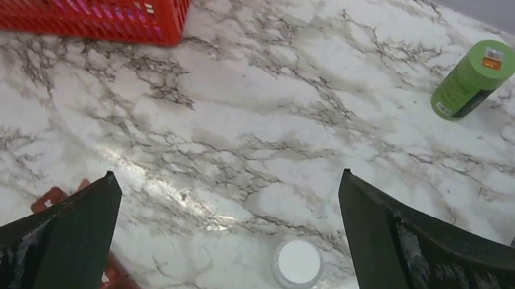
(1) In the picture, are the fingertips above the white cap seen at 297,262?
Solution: yes
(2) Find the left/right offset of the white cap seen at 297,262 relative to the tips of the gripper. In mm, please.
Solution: right by 56 mm
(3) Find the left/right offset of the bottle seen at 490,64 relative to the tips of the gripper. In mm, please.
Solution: right by 266 mm
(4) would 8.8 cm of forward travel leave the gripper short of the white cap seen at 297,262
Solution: no
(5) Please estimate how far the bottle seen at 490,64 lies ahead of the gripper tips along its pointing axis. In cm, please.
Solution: 23.3 cm
